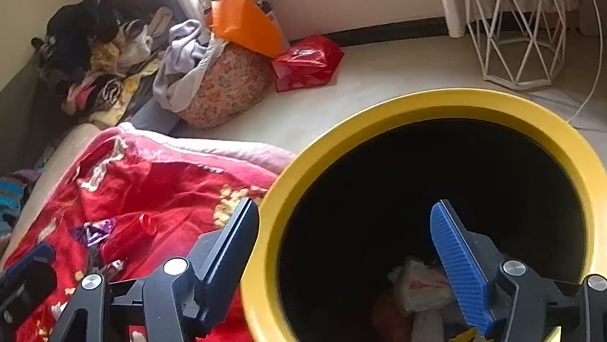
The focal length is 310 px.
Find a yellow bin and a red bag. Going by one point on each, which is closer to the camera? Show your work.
Yellow bin: pixel (345, 213), depth ~ 30.5 cm
Red bag: pixel (311, 60), depth ~ 150.2 cm
Compare the depths: 30.5 < 150.2
Closer: yellow bin
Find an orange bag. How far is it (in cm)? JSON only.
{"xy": [235, 19], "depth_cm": 142.7}
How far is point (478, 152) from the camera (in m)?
0.274
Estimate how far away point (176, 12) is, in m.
1.686
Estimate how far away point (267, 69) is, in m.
1.648
